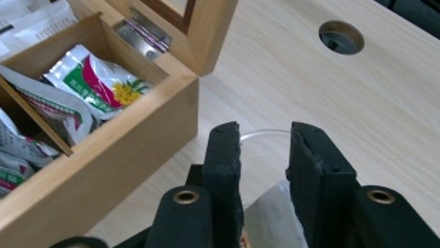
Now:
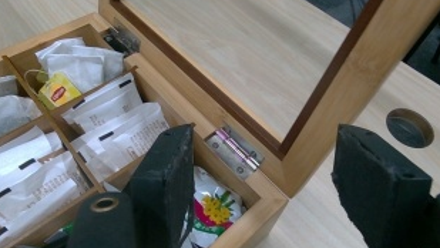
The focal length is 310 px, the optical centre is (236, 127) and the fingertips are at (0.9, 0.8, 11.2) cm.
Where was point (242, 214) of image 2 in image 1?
[150, 91]
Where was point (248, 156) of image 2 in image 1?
[158, 40]
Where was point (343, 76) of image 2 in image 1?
out of view
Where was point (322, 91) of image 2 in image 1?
out of view
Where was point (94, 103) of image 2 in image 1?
out of view
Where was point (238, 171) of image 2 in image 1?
[148, 55]
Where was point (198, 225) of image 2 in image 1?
[108, 109]
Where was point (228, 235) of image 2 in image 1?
[132, 108]
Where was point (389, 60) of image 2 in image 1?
out of view
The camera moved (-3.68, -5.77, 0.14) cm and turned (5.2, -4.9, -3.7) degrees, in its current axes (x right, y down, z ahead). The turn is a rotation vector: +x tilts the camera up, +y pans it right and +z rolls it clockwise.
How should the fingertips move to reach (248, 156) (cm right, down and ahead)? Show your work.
In image 1: (158, 40)
Lens distortion: small
Corrected for the turn = (158, 40) rotated by (-5.2, 4.9, 3.7) degrees = (192, 67)
Parallax in y = 67 - 156 = -89 px
Pixels from centre = 67 - 127 = -60 px
Depth = (focal length · move down - pixels from centre · move ahead) / parallax = (310 · (-5.77) - (-60) · 0.14) / (-89) = (-1788.7 - (-8.4)) / (-89) = -1780.3 / (-89) = 20.0 cm
Right of the camera = (x - centre x) · depth / focal length = (248 - 236) · 20.0 / 310 = 0.8 cm
Down from the camera = (y - centre y) · depth / focal length = (156 - 127) · 20.0 / 310 = 1.9 cm
Offset = (right, down, depth) - fingertips = (0.8, 1.9, 20.0) - (0.9, 0.8, 11.2) = (-0.1, 1.1, 8.8) cm
If I closed now, would that point be between the fingertips? no
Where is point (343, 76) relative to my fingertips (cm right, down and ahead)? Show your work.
In image 1: out of view, so can't triangulate
Estimated depth ≈ 14.0 cm
Right of the camera = (x - centre x) · depth / focal length = (343 - 236) · 14.0 / 310 = 4.8 cm
Down from the camera = (y - centre y) · depth / focal length = (76 - 127) · 14.0 / 310 = -2.3 cm
Offset = (right, down, depth) - fingertips = (4.8, -2.3, 14.0) - (0.9, 0.8, 11.2) = (3.9, -3.1, 2.8) cm
If I closed now, would that point be between the fingertips? no
